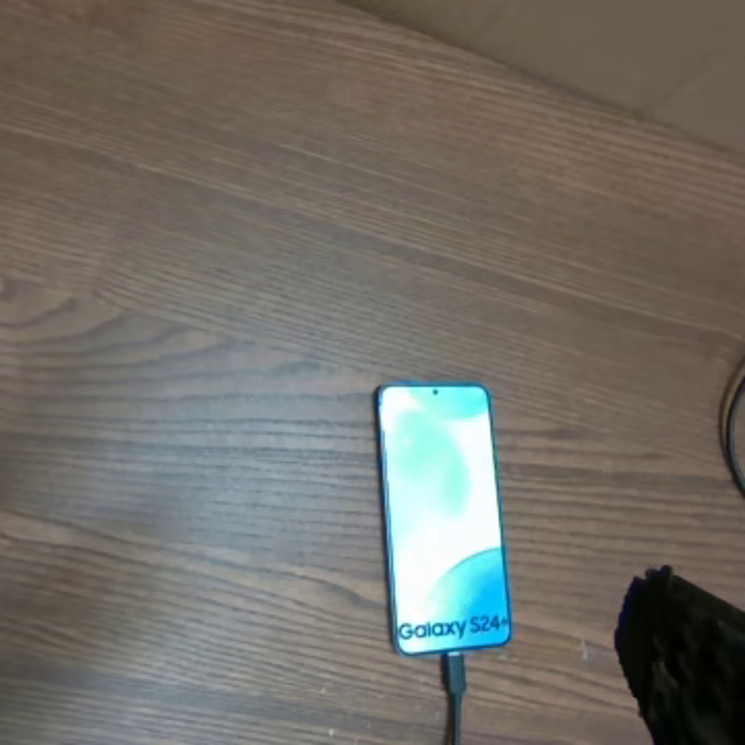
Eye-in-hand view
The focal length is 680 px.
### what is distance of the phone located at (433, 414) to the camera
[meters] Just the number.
0.413

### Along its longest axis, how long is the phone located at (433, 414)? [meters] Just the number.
0.158

